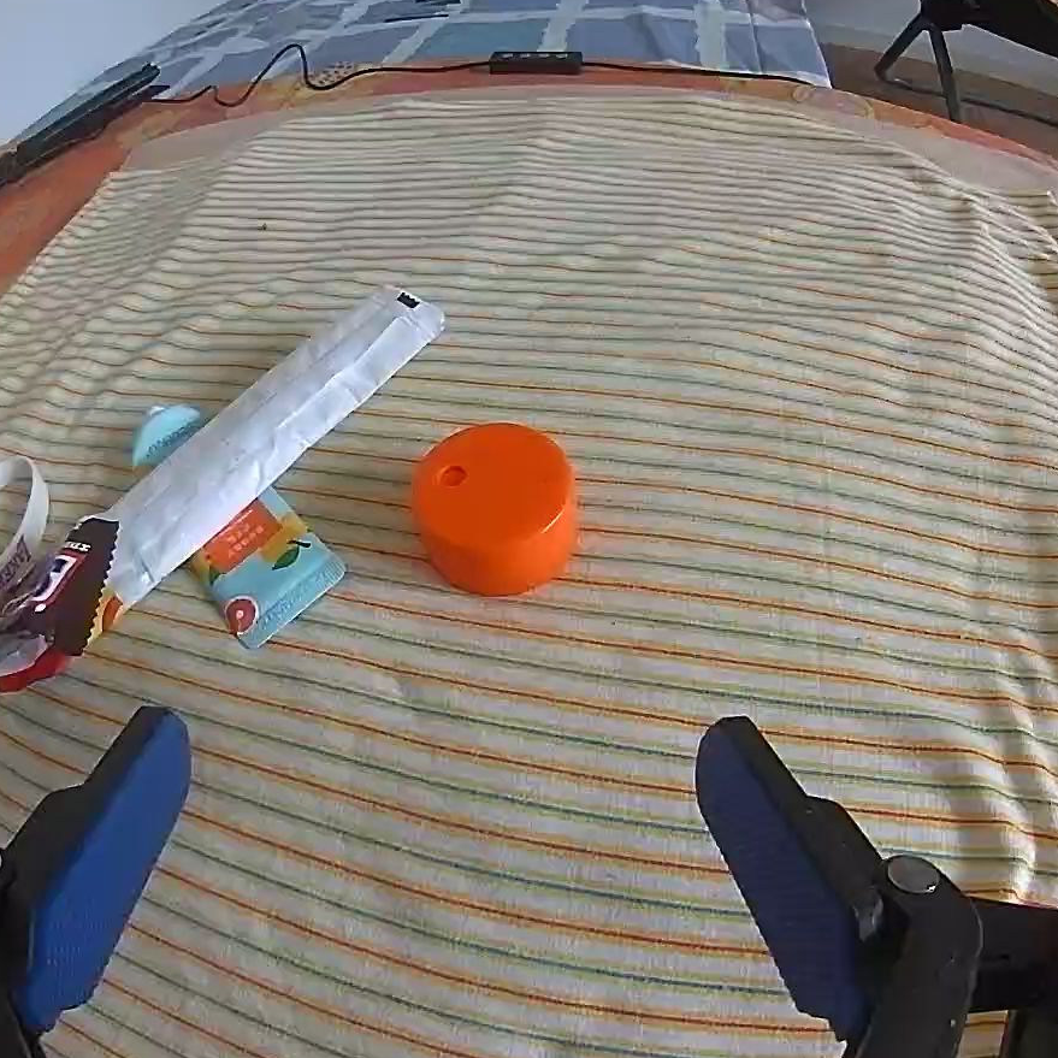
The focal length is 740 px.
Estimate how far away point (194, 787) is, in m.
0.184
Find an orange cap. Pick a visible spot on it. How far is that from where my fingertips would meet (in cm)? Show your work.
Where the fingertips would meet: at (443, 716), depth: about 12.9 cm
Orange cap: at (495, 504), depth: about 19.5 cm
Ahead = object depth - fingertip depth = 19.5 - 12.9 = 6.6 cm
Right of the fingertips: about 1.4 cm
Down from the fingertips: about -3.8 cm
Total distance = sqrt(ahead^2 + right^2 + down^2) = sqrt(6.6^2 + 1.4^2 + (-3.8)^2) = 7.7 cm
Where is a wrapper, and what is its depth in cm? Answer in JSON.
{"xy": [59, 586], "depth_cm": 18.6}
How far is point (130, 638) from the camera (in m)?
0.214
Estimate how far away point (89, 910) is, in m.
0.071
